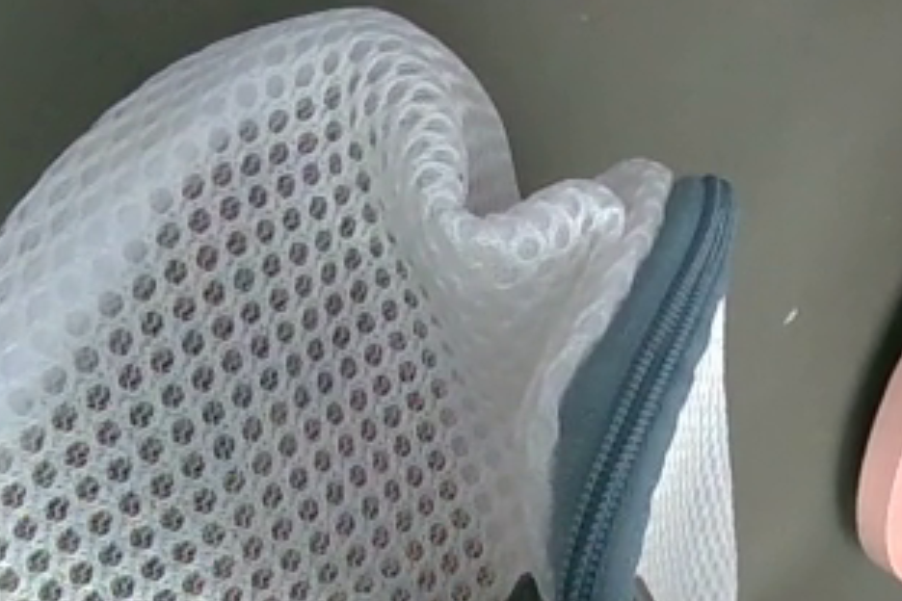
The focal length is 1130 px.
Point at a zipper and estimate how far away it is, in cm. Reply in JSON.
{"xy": [660, 327], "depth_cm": 12.5}
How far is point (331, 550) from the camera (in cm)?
17.8
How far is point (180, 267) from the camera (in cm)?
16.8
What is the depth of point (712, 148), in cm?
29.8
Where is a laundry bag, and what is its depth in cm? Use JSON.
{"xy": [229, 449], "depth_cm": 17.4}
